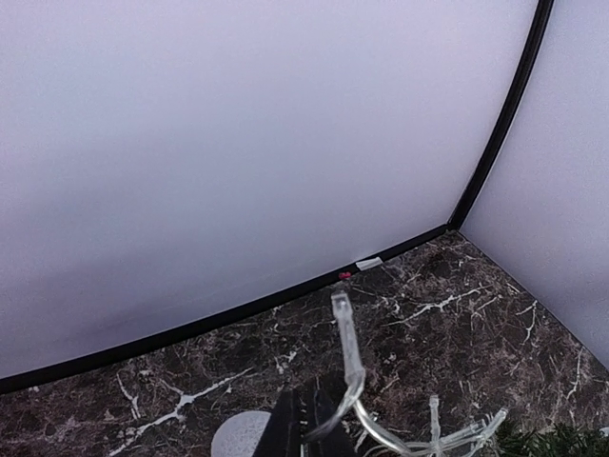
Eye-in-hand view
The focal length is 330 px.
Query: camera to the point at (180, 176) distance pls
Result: 324 millimeters
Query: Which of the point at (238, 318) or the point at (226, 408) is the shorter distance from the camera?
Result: the point at (226, 408)
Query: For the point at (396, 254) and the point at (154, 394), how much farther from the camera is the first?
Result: 347 millimeters
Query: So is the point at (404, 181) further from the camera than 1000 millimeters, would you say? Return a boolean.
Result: false
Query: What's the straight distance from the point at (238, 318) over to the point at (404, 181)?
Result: 384 millimeters
